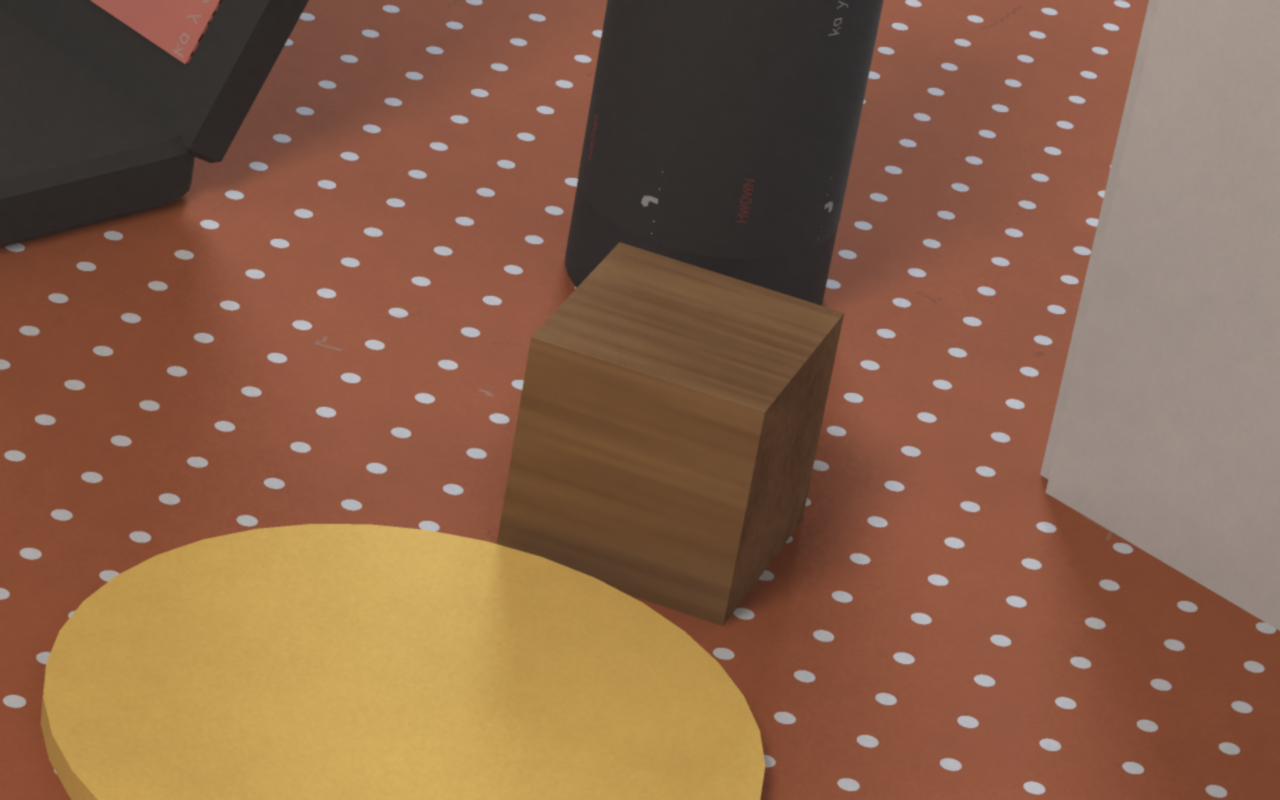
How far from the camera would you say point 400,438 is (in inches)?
27.40

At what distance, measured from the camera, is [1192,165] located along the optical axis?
0.676 metres

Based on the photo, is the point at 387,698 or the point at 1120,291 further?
the point at 1120,291

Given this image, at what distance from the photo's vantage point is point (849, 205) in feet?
2.584

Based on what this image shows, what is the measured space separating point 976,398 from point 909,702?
0.304 feet

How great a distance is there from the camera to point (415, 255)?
747 millimetres

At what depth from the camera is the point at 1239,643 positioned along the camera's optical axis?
2.238 ft

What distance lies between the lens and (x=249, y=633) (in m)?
0.635

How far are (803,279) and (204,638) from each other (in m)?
0.146

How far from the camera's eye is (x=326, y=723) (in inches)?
24.38

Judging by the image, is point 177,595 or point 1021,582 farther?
point 1021,582

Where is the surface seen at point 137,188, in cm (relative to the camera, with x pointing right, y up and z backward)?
(-7.9, 3.3, -74.0)

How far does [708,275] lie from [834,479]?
4.4 cm

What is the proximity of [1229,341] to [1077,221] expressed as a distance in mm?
119

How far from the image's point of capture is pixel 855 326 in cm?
75.0

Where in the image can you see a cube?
(669,431)

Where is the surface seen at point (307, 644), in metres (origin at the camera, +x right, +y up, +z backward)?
(-0.045, -0.033, -0.635)
